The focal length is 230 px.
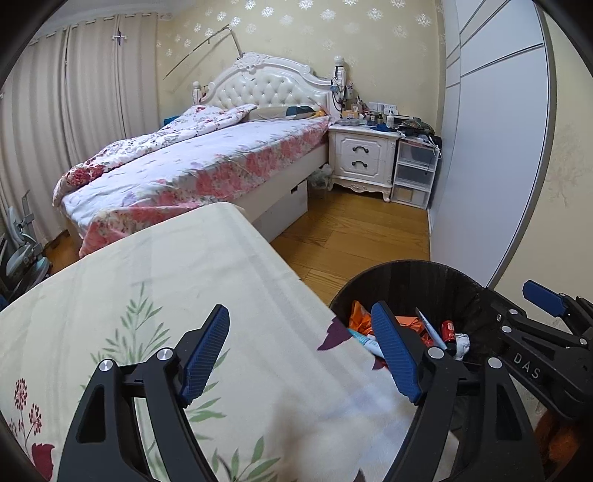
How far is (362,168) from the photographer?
5.328 feet

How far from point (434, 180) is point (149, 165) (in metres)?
1.840

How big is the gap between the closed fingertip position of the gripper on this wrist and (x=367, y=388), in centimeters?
8.2

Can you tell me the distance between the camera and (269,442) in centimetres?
10.7

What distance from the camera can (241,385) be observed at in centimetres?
14.2

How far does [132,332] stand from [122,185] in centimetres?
64.7

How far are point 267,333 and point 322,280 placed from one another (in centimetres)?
92.3

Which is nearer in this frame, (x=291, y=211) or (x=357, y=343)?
(x=357, y=343)

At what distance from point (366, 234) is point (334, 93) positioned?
1.292 meters

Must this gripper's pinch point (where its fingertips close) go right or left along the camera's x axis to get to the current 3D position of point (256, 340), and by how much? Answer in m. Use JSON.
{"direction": "left", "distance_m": 0.035}

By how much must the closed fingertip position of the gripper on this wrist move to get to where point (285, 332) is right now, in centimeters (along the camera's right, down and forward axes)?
(-1.2, 3.3, 4.9)

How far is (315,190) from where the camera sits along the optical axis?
169.0cm

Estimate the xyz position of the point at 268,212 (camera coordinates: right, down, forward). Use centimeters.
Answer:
(-16.7, -19.8, 120.2)

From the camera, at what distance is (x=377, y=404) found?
12.5cm

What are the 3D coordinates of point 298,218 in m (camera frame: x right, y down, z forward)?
(-0.006, -0.204, 1.522)

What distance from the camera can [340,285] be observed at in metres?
1.054

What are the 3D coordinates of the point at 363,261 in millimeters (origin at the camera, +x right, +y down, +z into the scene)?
(336, 67, 1177)

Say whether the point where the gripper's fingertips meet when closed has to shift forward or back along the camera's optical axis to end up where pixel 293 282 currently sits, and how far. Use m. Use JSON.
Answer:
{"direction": "forward", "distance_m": 0.093}

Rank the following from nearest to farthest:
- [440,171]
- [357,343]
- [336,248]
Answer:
[357,343]
[336,248]
[440,171]

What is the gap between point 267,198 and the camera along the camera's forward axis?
111.0 centimetres

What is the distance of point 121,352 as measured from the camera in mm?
152

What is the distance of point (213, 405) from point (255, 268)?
0.147 metres

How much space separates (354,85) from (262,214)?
1497 mm

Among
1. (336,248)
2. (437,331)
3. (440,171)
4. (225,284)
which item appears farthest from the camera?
(440,171)

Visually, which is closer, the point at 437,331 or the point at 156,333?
the point at 156,333

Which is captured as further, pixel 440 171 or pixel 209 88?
pixel 209 88

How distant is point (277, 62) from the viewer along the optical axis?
162.6 centimetres
